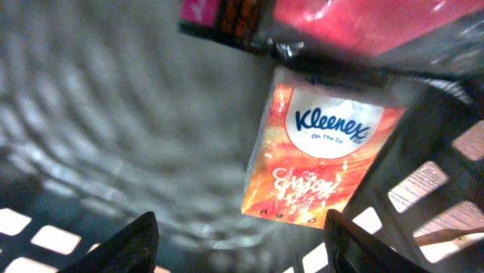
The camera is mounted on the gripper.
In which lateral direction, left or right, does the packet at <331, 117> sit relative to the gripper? Right
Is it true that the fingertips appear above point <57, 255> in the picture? Yes
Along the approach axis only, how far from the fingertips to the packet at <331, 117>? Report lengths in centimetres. 1.7 cm
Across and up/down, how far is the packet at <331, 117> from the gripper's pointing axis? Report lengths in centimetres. 3.5 cm to the right, 3.7 cm up
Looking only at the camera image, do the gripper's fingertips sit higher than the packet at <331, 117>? No
